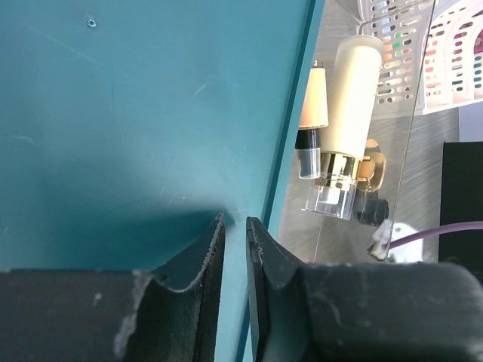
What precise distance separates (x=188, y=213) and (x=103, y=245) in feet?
0.128

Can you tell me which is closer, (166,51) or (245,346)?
(166,51)

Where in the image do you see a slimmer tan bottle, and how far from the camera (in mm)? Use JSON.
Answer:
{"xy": [314, 94], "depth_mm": 237}

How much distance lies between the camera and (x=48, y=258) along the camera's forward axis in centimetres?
10.9

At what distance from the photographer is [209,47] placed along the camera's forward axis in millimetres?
140

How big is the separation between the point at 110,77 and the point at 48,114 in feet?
0.088

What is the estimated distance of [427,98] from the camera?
419 mm

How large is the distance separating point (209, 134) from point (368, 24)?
0.413 meters

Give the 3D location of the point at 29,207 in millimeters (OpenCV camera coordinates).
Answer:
(-76, 9, 105)

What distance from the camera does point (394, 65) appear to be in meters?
0.418

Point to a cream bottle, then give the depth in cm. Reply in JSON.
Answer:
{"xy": [352, 97], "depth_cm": 26.3}

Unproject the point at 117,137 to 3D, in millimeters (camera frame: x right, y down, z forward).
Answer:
(-51, -18, 120)

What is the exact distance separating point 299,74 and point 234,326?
14.6 cm

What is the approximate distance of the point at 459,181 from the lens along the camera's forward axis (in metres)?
0.612

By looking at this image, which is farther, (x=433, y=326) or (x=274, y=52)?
(x=274, y=52)

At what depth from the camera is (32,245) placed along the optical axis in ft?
0.348

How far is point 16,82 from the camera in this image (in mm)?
100

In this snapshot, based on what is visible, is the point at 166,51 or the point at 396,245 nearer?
the point at 166,51

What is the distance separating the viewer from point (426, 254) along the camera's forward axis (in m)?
0.620
